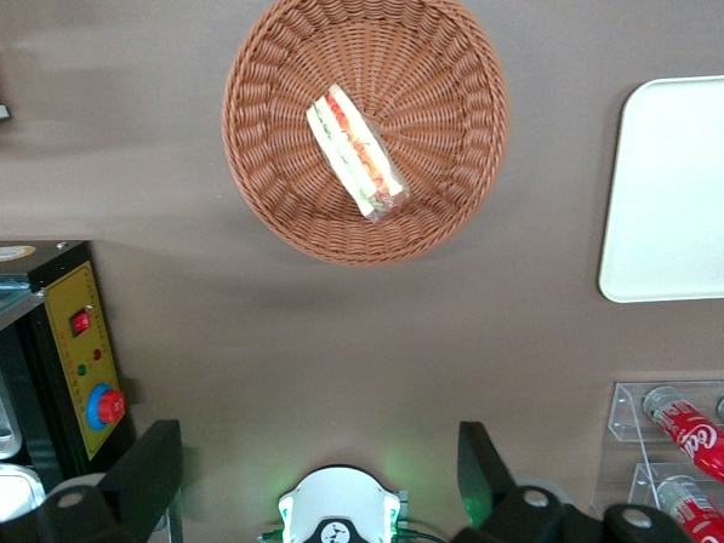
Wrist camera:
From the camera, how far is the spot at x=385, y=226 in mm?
Roughly 557 mm.

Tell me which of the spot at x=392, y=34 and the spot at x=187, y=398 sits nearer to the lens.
The spot at x=392, y=34.

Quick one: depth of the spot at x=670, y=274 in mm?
Roughly 595 mm.

